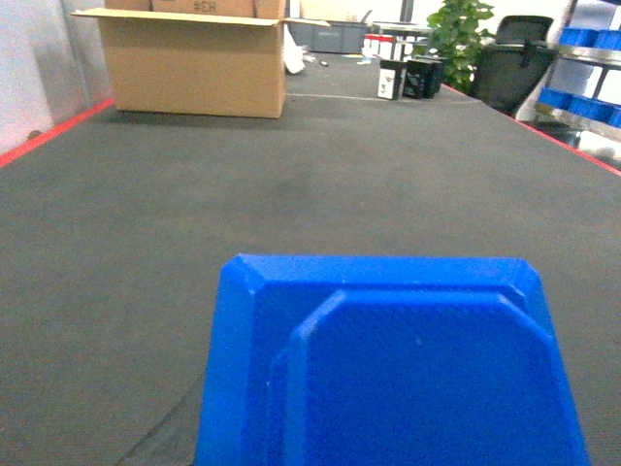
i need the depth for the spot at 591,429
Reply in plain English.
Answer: Estimated at 31.9 cm.
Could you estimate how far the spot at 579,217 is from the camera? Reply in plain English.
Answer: The camera is 67.4 cm from the spot at 579,217.
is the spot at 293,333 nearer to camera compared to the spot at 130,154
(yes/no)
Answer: yes
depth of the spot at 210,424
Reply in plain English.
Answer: Around 7.5 cm.
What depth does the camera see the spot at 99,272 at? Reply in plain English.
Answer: That's 46.3 cm.
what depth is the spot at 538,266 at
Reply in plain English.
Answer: Its depth is about 52.7 cm.
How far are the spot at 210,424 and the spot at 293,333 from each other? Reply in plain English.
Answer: About 2.9 cm, straight-line.
